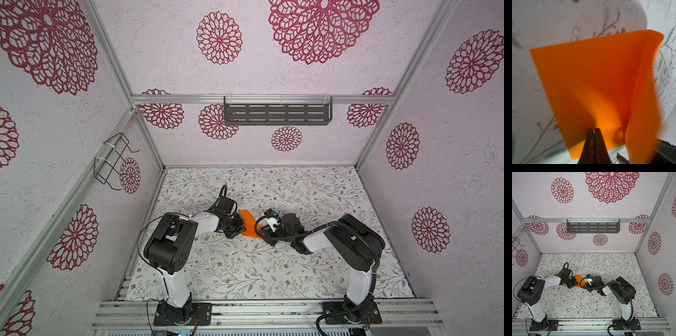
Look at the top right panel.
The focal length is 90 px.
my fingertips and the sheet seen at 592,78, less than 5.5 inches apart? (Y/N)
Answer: Y
